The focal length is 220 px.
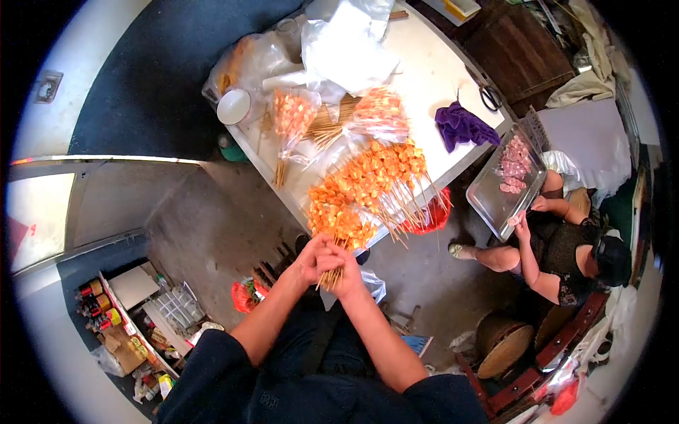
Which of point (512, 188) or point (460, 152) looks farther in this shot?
point (512, 188)

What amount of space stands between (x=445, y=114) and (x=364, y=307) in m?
0.59

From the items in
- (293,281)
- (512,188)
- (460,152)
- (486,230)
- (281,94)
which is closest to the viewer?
(293,281)

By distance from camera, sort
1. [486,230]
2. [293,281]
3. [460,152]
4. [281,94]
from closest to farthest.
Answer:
[293,281] → [281,94] → [460,152] → [486,230]

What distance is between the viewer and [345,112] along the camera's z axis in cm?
59.4

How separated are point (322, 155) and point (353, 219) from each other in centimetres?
21.8

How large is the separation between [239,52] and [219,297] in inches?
54.22

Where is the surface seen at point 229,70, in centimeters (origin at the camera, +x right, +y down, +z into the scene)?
(-35.9, -48.3, 52.7)

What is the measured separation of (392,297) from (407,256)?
263 mm

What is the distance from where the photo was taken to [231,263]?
1.19 meters

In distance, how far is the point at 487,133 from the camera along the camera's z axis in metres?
0.56

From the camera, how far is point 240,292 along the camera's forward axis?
956 millimetres

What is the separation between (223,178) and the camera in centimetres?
112.3

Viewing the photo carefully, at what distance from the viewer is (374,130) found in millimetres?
556

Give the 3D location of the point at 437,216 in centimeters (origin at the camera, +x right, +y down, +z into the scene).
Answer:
(42.7, -0.6, 86.6)

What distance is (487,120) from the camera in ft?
1.81

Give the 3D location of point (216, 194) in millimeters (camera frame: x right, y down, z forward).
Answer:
(-720, -134, 1134)

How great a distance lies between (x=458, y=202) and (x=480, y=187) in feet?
1.16

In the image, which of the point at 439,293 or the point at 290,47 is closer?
the point at 290,47

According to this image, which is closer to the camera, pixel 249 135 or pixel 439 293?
pixel 249 135

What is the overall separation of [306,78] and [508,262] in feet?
3.40

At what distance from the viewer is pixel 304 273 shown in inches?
17.03

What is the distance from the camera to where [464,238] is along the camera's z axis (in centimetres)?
111.7
